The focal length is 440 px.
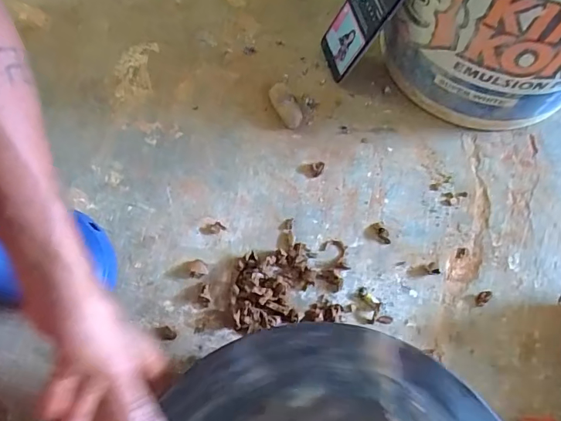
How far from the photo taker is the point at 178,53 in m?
0.60

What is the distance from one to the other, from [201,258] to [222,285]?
0.04m

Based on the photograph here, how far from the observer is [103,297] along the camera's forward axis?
33.1 cm

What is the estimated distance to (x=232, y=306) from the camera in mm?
470

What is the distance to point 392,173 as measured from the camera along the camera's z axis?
0.55 metres

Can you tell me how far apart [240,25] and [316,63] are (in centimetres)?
12.2

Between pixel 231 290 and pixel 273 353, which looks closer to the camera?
pixel 273 353

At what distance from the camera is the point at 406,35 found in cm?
53.4

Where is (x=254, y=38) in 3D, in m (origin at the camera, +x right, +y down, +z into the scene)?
(-0.036, -0.234, 0.614)

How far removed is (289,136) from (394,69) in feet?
0.57

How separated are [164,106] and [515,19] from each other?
1.303 feet

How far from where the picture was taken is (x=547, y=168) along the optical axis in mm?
556

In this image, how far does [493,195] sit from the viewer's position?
54.7 centimetres

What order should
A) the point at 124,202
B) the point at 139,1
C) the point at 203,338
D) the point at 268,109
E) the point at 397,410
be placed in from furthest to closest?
1. the point at 139,1
2. the point at 268,109
3. the point at 124,202
4. the point at 203,338
5. the point at 397,410

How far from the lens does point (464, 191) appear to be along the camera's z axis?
21.59 inches

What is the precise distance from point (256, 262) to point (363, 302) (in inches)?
4.94

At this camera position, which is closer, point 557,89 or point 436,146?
point 557,89

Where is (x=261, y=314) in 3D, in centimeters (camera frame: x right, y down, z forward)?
(-2.1, 11.2, 47.0)

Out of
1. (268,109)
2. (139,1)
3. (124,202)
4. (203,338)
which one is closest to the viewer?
(203,338)

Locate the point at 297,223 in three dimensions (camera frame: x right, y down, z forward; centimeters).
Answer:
(1.9, 1.6, 52.1)

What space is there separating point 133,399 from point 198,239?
0.709 ft

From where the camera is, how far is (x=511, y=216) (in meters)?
0.53

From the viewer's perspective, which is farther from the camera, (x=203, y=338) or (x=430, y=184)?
(x=430, y=184)
